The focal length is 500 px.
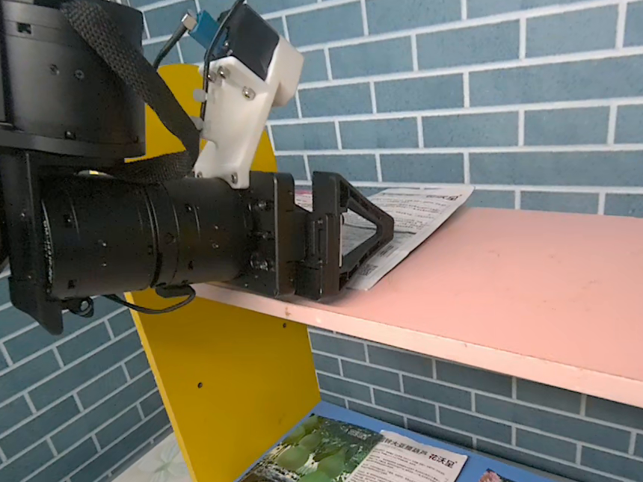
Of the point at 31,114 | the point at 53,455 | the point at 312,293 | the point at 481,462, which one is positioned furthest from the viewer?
the point at 53,455

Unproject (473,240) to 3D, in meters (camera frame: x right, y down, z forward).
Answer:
(0.115, 0.002, 0.371)

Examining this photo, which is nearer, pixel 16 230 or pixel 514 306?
pixel 16 230

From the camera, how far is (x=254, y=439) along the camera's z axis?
22.58 inches

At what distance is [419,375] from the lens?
0.771 metres

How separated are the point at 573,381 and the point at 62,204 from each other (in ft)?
0.764

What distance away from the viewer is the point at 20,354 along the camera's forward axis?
77.1 cm

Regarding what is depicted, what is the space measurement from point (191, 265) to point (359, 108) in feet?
1.514

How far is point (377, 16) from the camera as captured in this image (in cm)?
62.6

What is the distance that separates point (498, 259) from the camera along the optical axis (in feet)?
1.099

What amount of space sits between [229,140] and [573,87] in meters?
0.391

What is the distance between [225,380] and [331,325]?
27.8cm

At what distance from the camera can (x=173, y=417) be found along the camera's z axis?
49.1 cm

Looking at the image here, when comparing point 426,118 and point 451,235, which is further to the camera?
point 426,118

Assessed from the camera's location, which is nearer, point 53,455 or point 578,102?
point 578,102

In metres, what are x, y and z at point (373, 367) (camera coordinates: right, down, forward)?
(0.091, 0.203, 0.825)

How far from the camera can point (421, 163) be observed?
0.653 m

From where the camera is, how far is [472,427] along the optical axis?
741mm

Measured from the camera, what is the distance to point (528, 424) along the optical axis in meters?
0.676

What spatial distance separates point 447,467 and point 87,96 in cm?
46.3

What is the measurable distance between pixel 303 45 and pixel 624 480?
684 mm

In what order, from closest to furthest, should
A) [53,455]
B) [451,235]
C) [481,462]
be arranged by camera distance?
1. [451,235]
2. [481,462]
3. [53,455]

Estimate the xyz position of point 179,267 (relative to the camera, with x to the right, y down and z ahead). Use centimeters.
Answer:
(-6.9, 1.4, 25.9)
